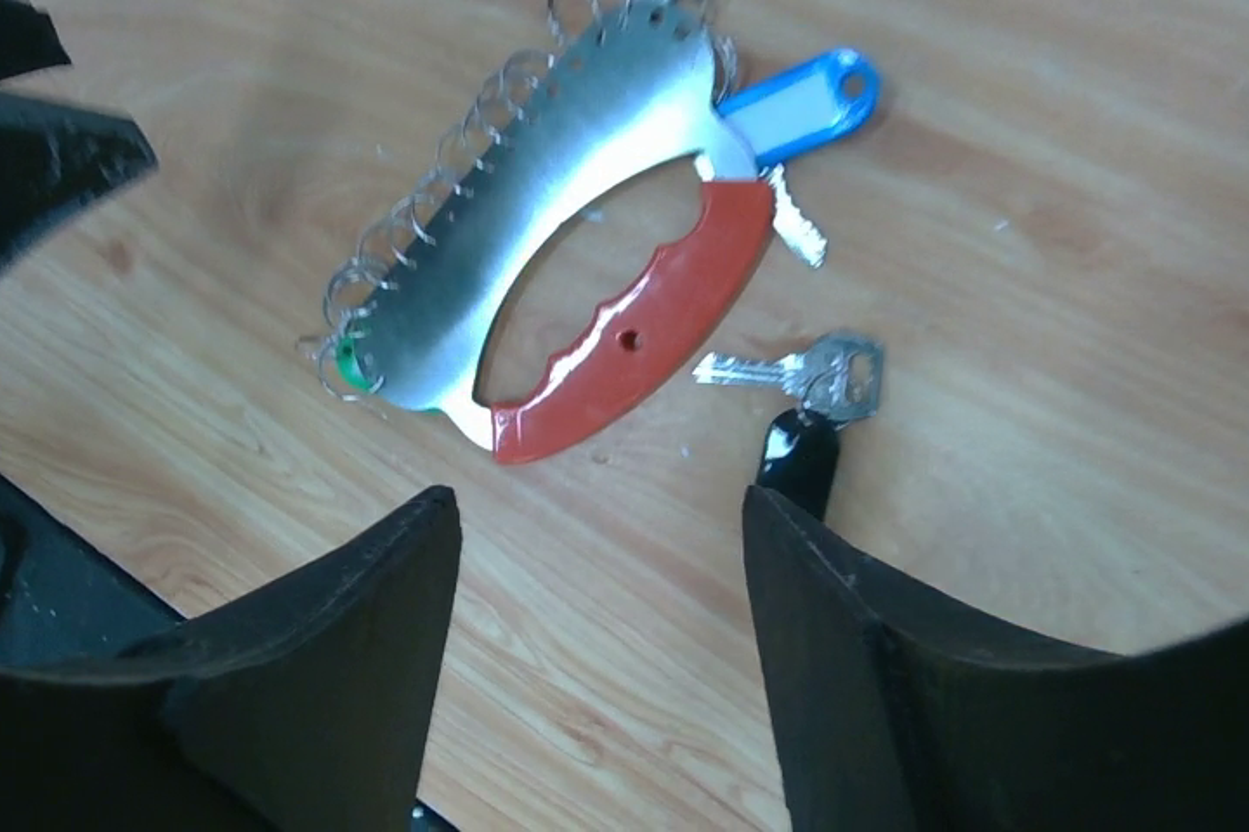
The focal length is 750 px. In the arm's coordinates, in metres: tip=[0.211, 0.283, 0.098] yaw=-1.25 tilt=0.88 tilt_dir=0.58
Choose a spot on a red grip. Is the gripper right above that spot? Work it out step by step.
Red grip: pixel (656, 321)
Going straight down, the gripper lands at: (671, 459)
Error right in the image ≈ -0.003 m
Error up in the image ≈ 0.041 m
Image right, in the arm's axes = (cos(yaw), sin(yaw)) = (cos(-1.25), sin(-1.25)) = (0.315, -0.949)
Image up, in the arm's axes = (-sin(yaw), cos(yaw)) = (0.949, 0.315)
Move = error right × image right + error up × image up = -0.003 × (0.315, -0.949) + 0.041 × (0.949, 0.315) = (0.038, 0.016) m
Target = tip + move = (0.211, 0.283) + (0.038, 0.016) = (0.249, 0.299) m
Length of the move = √(0.038² + 0.016²) = 0.041 m
Lined up (within 0.02 m)? 0.041 ≥ 0.02, so no
